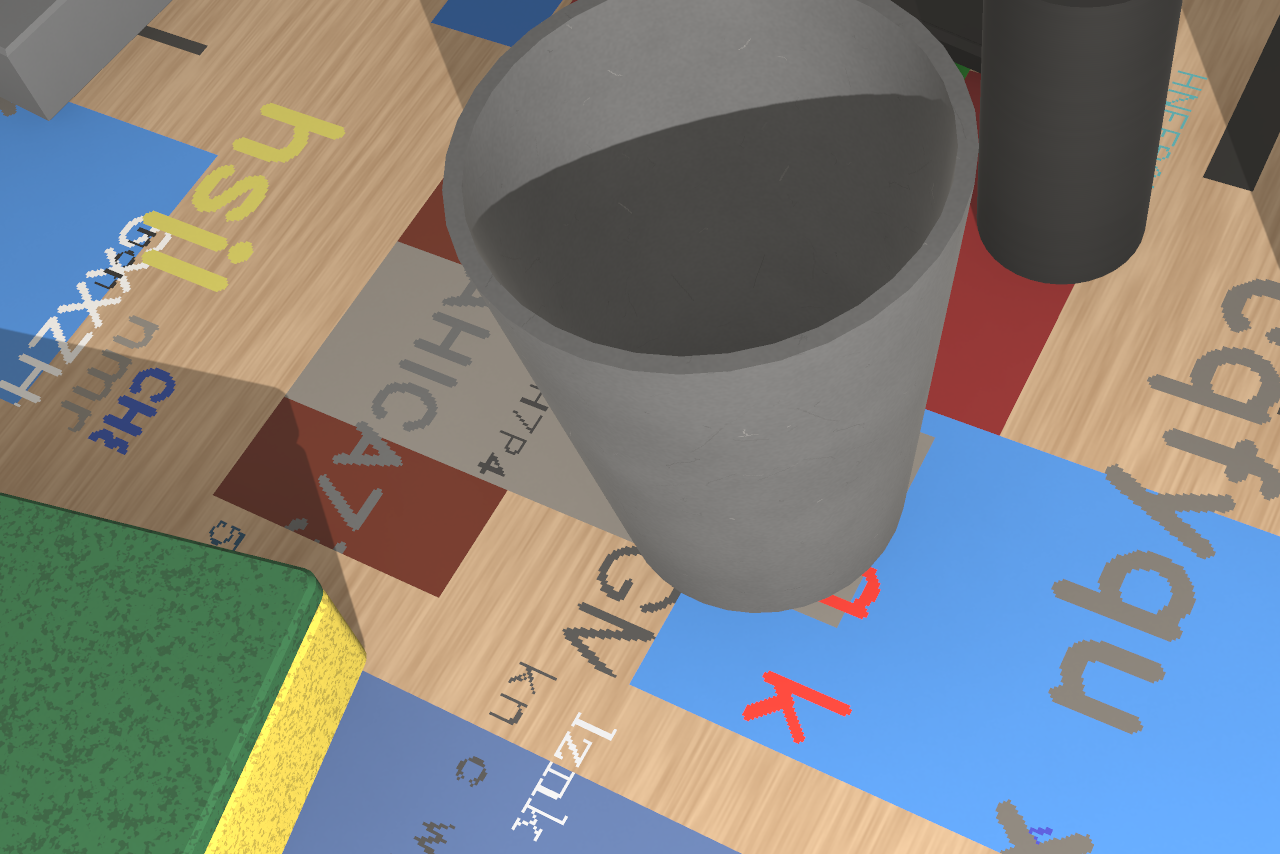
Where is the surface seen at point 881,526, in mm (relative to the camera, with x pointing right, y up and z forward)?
(44, -18, 309)

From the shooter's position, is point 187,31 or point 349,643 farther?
point 187,31

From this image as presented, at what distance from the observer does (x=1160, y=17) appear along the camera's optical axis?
11.50 inches

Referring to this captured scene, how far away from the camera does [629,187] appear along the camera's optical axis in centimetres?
30.1

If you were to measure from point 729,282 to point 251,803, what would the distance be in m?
0.130

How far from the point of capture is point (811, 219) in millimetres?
308

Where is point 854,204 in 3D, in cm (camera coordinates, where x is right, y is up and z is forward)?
(3.8, 3.9, 29.8)

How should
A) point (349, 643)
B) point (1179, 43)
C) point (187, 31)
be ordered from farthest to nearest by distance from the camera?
point (187, 31), point (1179, 43), point (349, 643)

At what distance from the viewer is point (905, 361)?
0.254 meters

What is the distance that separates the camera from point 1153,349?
1.111 ft

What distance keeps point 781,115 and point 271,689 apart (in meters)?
0.132

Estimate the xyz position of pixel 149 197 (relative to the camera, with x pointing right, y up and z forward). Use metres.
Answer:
(-0.117, 0.055, 0.402)

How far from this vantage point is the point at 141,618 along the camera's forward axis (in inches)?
11.80

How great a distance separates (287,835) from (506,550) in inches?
2.70

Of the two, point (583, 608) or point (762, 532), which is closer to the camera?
point (762, 532)

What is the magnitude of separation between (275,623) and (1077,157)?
0.557ft

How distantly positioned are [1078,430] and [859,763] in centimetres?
8.1

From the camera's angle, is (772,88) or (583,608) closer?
(772,88)

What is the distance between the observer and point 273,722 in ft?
0.964

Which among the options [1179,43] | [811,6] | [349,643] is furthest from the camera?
[1179,43]

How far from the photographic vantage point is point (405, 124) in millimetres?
402

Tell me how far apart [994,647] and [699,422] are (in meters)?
0.095

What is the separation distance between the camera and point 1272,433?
1.066 ft
